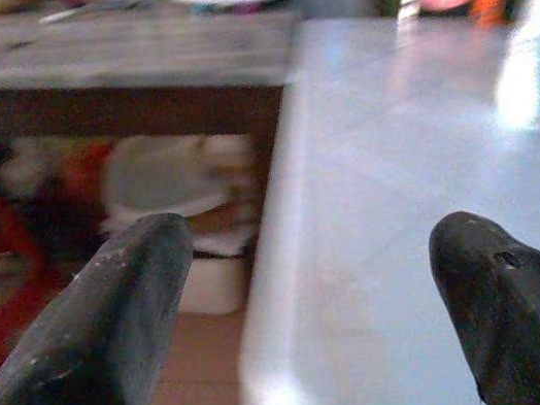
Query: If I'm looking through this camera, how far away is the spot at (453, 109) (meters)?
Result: 0.362 m
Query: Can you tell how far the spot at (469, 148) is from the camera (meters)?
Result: 0.297 m
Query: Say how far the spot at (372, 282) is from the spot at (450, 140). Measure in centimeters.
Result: 17.5 cm
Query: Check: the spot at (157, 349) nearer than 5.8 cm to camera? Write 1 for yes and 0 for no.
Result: 0
